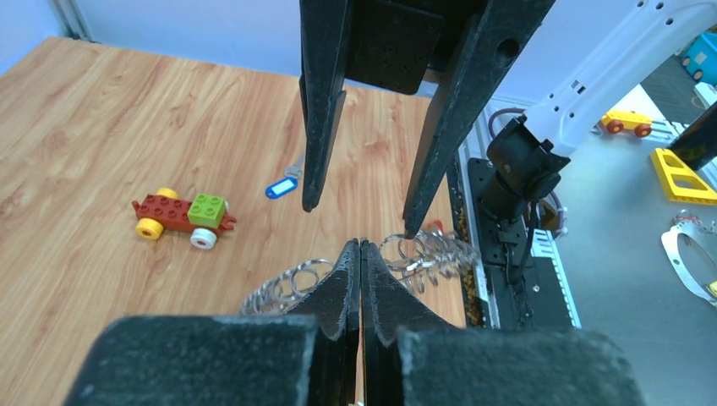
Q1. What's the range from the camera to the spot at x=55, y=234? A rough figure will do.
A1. Roughly 42 cm from the viewpoint.

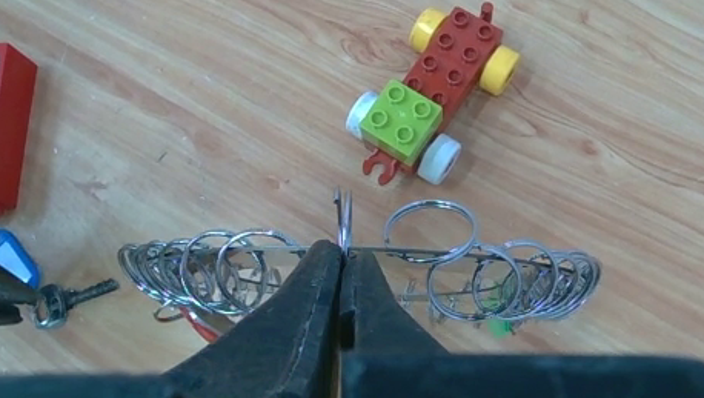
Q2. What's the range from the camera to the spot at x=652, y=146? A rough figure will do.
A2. Roughly 37 cm from the viewpoint.

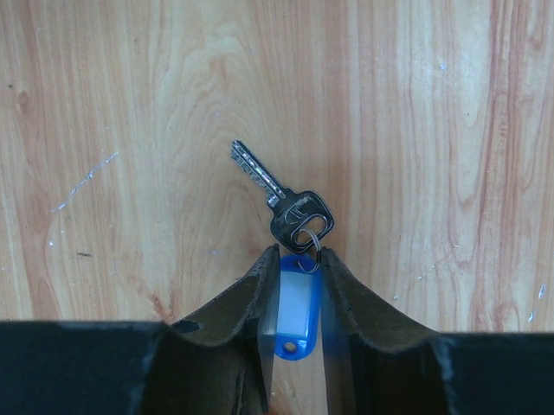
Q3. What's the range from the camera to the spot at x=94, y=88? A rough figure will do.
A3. Roughly 16 cm from the viewpoint.

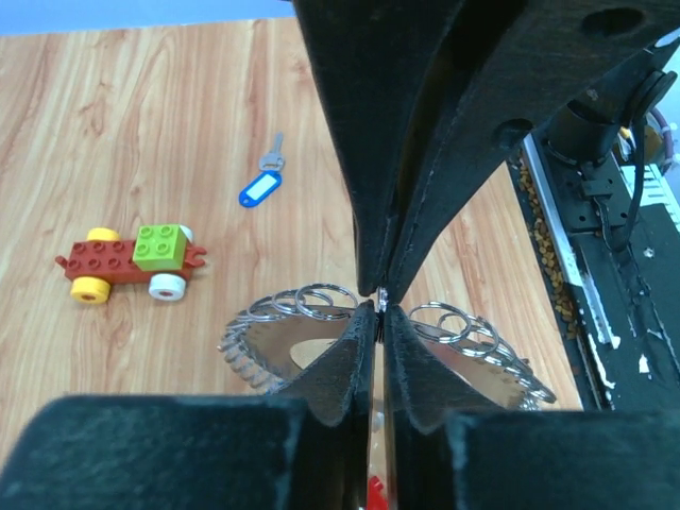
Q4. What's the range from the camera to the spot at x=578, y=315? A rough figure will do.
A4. Roughly 37 cm from the viewpoint.

